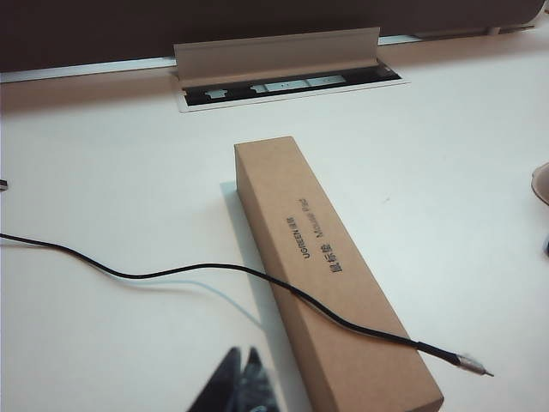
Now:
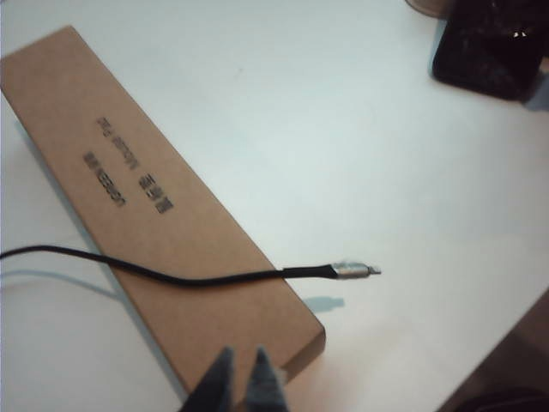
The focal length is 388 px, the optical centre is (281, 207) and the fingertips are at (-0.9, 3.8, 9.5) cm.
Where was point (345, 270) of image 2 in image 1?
[466, 362]
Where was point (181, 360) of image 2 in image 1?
[332, 377]
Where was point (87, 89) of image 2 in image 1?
[296, 178]
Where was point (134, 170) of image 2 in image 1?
[319, 238]
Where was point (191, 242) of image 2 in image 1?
[351, 298]
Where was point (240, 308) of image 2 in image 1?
[381, 357]
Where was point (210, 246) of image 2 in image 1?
[364, 306]
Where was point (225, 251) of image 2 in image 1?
[374, 313]
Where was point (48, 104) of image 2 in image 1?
[270, 179]
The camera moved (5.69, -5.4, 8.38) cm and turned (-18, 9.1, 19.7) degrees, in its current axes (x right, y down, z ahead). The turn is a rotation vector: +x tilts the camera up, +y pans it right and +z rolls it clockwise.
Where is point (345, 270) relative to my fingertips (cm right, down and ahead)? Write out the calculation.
In image 1: (466, 362)
Lens distortion: small
Corrected for the turn = (466, 362) rotated by (18, -9.1, -19.7) degrees = (406, 177)
Parallax in y = 177 − 270 = -93 px
Pixels from centre = 177 − 207 = -30 px
Depth = (focal length × move down − pixels from centre × move ahead) ÷ parallax = (388 × (-5.4) − (-30) × 8.38) ÷ (-93) = (-2095.2 − (-251.4)) ÷ (-93) = -1843.8 ÷ (-93) = 19.8 cm
Right of the camera = (x − centre x) × depth ÷ focal length = (345 − 281) × 19.8 ÷ 388 = 3.3 cm
Down from the camera = (y − centre y) × depth ÷ focal length = (270 − 207) × 19.8 ÷ 388 = 3.2 cm
Offset = (right, down, depth) − fingertips = (3.3, 3.2, 19.8) − (-0.9, 3.8, 9.5) = (4.2, -0.6, 10.3) cm
Would the fingertips close on that exact spot? no
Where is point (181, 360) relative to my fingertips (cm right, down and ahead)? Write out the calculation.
In image 1: (332, 377)
Lens distortion: small
Corrected for the turn = (332, 377) rotated by (18, -9.1, -19.7) degrees = (299, 232)
Parallax in y = 232 − 360 = -128 px
Pixels from centre = 232 − 207 = 25 px
Depth = (focal length × move down − pixels from centre × move ahead) ÷ parallax = (388 × (-5.4) − 25 × 8.38) ÷ (-128) = (-2095.2 − 209.5) ÷ (-128) = -2304.7 ÷ (-128) = 18.0 cm
Right of the camera = (x − centre x) × depth ÷ focal length = (181 − 281) × 18.0 ÷ 388 = -4.6 cm
Down from the camera = (y − centre y) × depth ÷ focal length = (360 − 207) × 18.0 ÷ 388 = 7.1 cm
Offset = (right, down, depth) − fingertips = (-4.6, 7.1, 18.0) − (-0.9, 3.8, 9.5) = (-3.7, 3.3, 8.5) cm
Would the fingertips close on that exact spot? no
